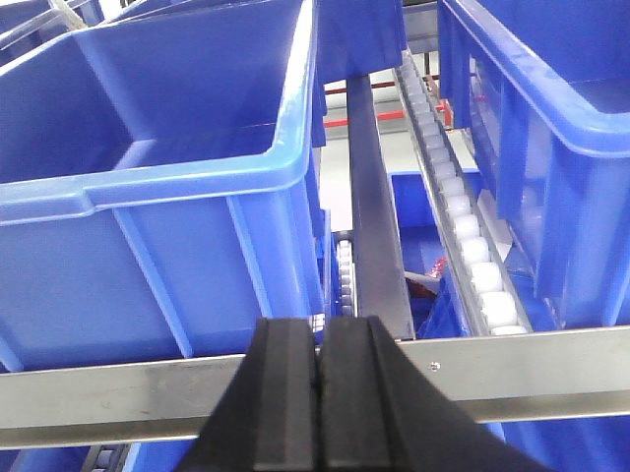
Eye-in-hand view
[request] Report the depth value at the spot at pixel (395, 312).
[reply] ~36.6 cm
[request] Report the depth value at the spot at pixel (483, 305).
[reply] ~39.1 cm
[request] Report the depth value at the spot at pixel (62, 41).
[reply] ~62.5 cm
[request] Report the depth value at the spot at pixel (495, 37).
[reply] ~35.8 cm
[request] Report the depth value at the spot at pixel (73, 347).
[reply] ~36.2 cm
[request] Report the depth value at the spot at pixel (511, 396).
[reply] ~33.6 cm
